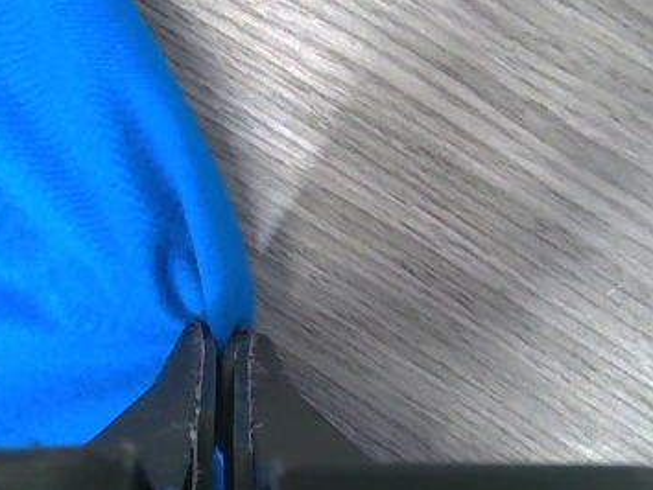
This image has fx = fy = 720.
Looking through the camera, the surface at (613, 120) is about 12.7 cm away.
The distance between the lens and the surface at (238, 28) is 13.6 cm.
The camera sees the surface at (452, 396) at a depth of 14.4 cm.
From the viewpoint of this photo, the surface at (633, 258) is 13.2 cm away.
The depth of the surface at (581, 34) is 12.5 cm.
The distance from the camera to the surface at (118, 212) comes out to 13.6 cm.
